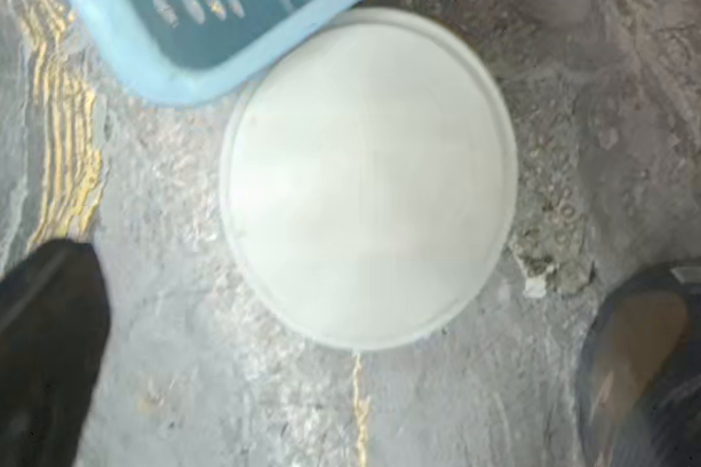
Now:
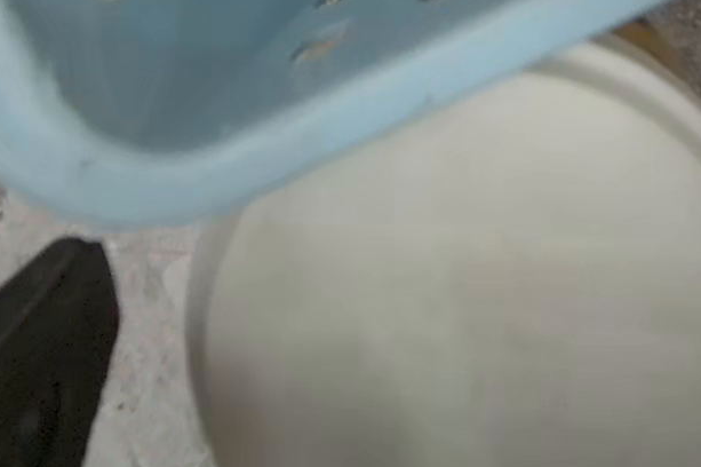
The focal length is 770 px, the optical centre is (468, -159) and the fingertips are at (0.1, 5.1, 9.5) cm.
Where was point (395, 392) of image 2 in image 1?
[324, 188]
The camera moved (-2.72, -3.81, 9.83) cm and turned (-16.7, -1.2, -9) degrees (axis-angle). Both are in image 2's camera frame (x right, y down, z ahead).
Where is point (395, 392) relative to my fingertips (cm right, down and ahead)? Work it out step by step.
Same point in image 1: (324, 188)
Lens distortion: small
With the camera's turn undone = (324, 188) rotated by (16.7, 1.2, 9) degrees = (320, -79)
Disparity in y = -79 - 392 = -471 px
Pixels from centre = -79 - (-159) = 80 px
Depth = (focal length × move down - pixels from centre × move ahead) / disparity = (770 × (-3.81) - 80 × 9.83) / (-471) = (-2933.7 - 786.4) / (-471) = -3720.1 / (-471) = 7.9 cm
Right of the camera ≈ -0.7 cm
Down from the camera ≈ 5.3 cm
Offset = (right, down, depth) - fingertips = (-0.7, 5.3, 7.9) - (0.1, 5.1, 9.5) = (-0.8, 0.2, -1.6) cm
Would closing now pinch that exact spot? yes
